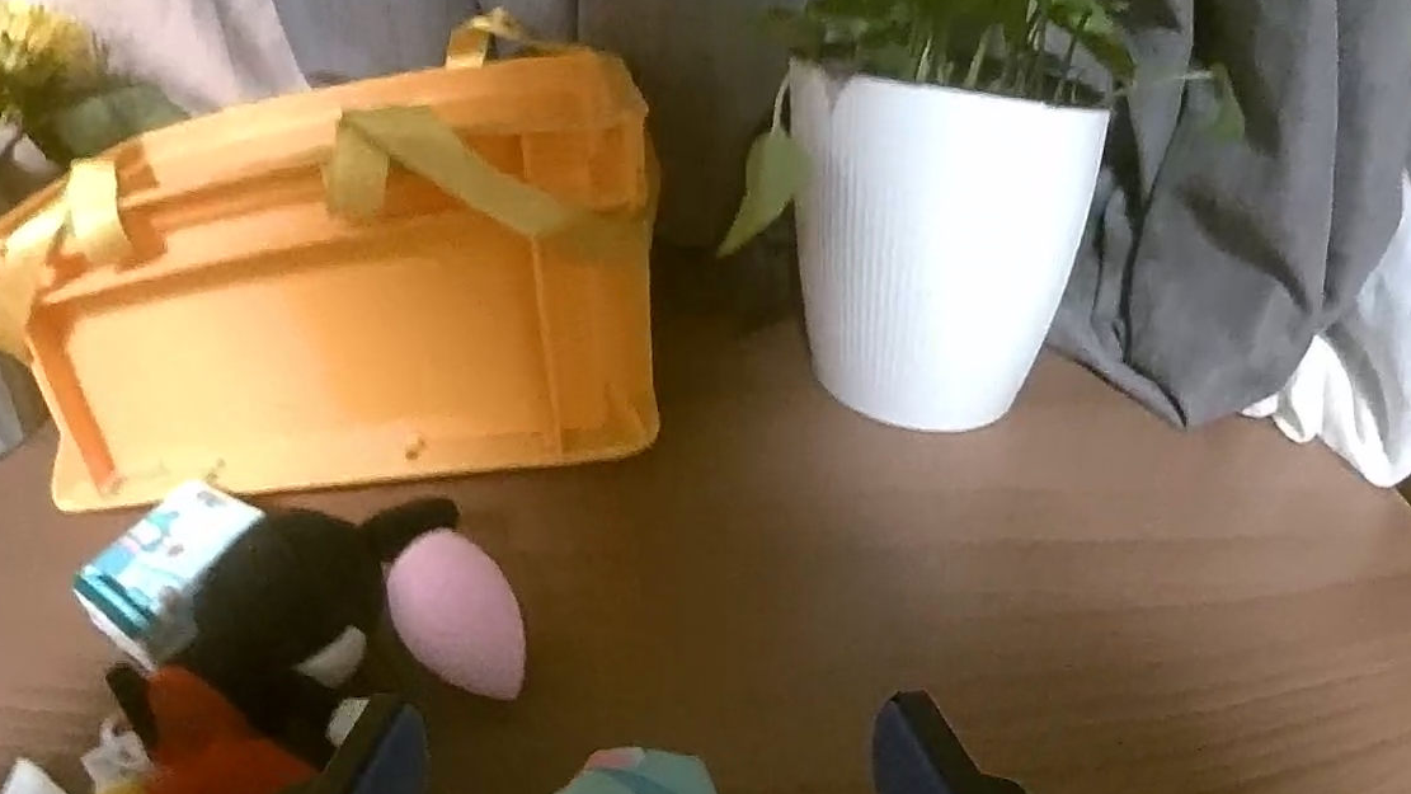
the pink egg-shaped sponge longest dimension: 5.1 cm
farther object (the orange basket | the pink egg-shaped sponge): the orange basket
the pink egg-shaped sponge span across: 3.7 cm
